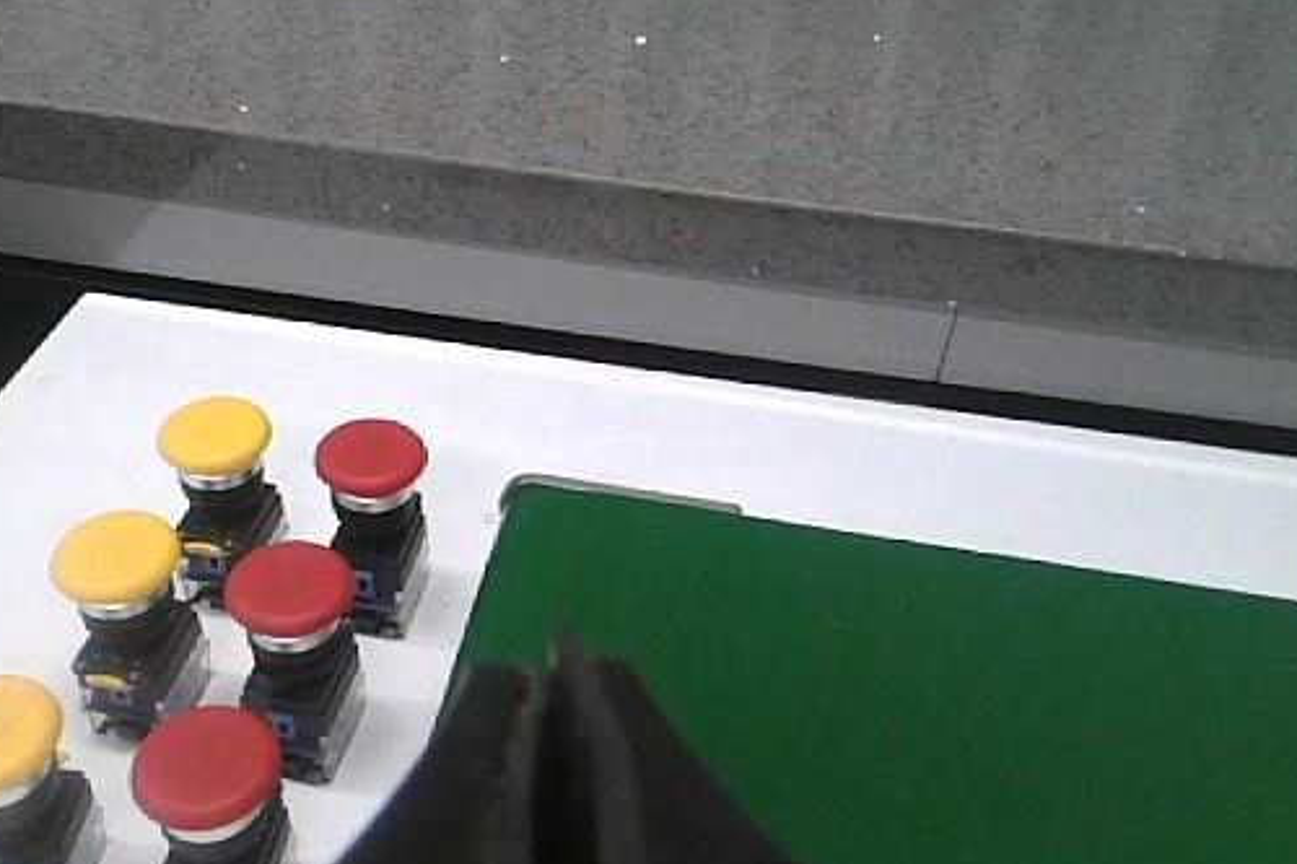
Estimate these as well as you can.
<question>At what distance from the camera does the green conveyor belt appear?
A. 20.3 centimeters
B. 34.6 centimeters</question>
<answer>B</answer>
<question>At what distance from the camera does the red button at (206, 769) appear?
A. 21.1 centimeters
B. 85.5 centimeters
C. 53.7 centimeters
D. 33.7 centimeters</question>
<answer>D</answer>
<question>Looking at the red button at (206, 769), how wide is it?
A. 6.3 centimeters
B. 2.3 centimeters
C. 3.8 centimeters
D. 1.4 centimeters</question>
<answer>C</answer>
